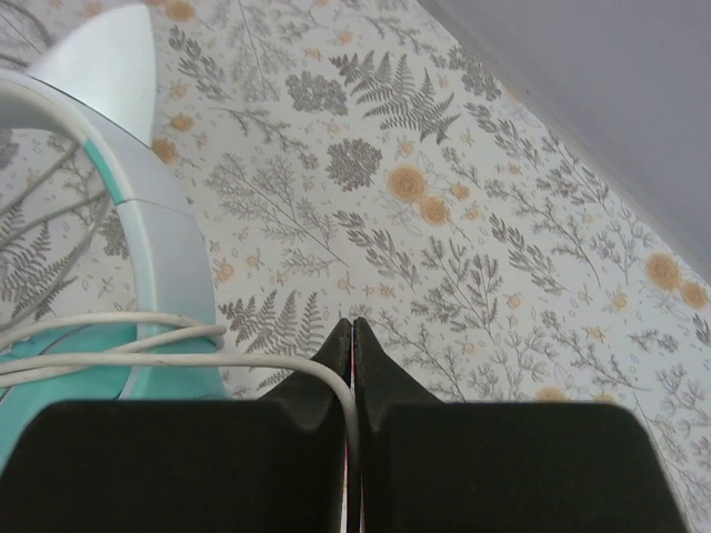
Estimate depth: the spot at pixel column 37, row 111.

13.1cm

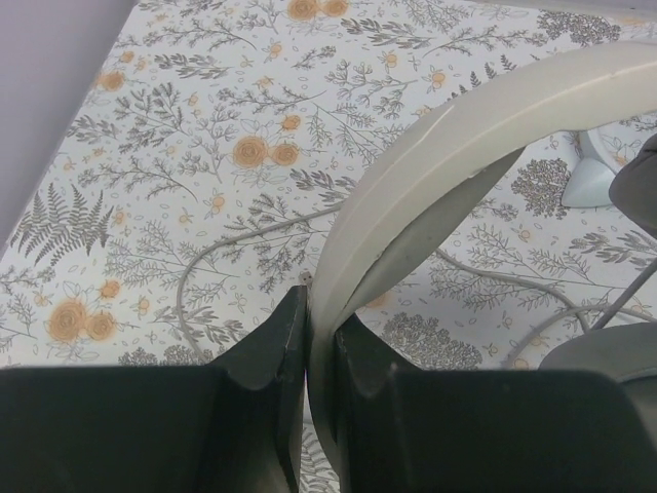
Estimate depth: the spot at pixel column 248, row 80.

47.3cm

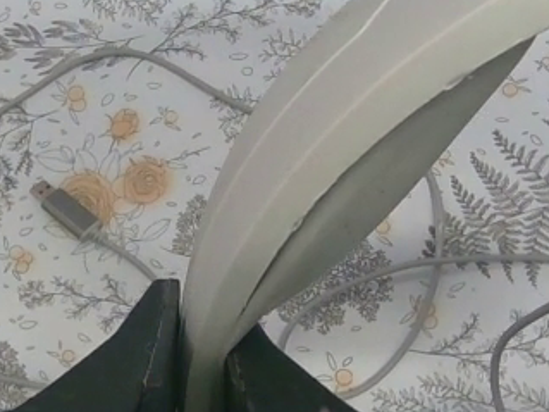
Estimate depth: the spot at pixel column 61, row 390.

8.4cm

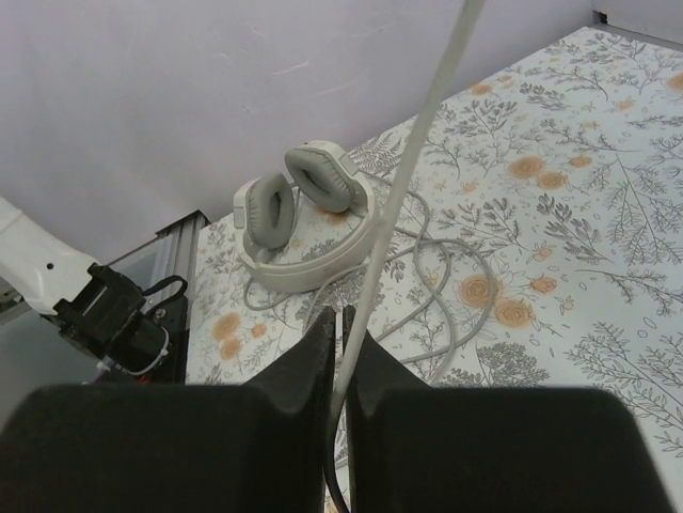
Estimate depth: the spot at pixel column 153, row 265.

71.2cm

